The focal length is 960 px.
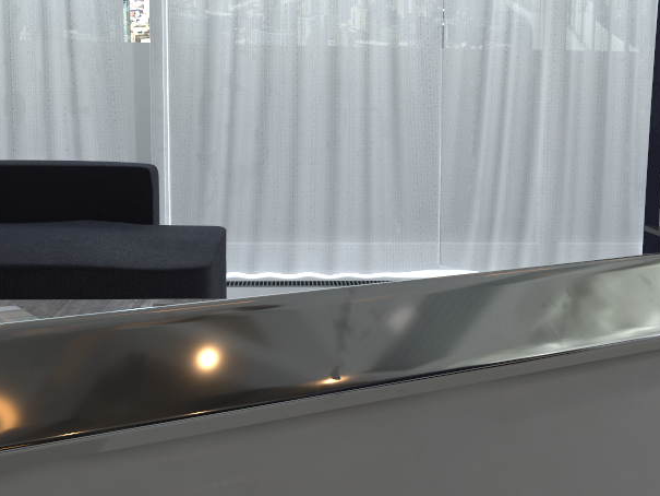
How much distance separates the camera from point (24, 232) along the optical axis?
116 inches

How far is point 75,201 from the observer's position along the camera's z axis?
3.37 metres

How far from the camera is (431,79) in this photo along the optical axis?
395cm

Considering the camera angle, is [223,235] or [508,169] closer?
[223,235]

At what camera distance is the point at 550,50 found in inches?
157

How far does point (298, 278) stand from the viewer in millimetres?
4031

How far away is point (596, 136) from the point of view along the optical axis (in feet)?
13.1

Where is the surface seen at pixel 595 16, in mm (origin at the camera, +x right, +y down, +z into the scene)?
(1100, -958, 3933)

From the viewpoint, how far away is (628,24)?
3.95 meters

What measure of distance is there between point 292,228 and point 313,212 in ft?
0.40

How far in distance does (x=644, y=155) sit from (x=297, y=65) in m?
1.53

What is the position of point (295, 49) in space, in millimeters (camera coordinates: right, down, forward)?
(-141, -804, 3906)

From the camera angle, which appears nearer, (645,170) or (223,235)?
(223,235)

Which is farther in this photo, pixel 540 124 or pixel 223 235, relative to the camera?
pixel 540 124

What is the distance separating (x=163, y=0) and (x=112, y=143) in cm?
62

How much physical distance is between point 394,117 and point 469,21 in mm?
512

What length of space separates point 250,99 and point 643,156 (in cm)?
169

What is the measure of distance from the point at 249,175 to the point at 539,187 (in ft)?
4.03

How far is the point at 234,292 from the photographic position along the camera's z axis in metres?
3.73

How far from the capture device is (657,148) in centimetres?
403

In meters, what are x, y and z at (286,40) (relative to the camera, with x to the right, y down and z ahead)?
(-0.18, -0.84, 3.93)
